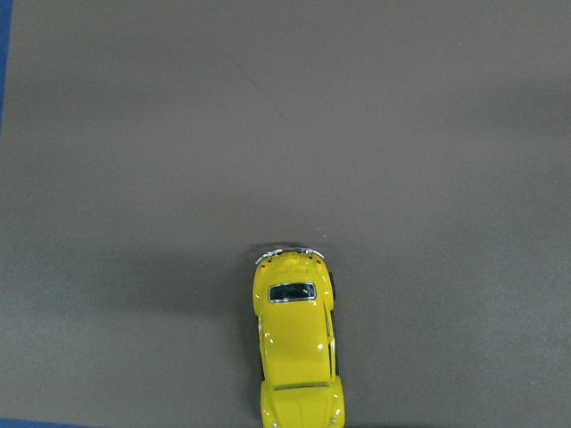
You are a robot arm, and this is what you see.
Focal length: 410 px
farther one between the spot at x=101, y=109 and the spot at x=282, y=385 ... The spot at x=101, y=109.
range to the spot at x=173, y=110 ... 27 centimeters.
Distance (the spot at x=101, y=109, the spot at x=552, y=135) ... 29 centimeters.
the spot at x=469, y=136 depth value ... 26 centimeters.
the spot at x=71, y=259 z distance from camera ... 27 centimeters.
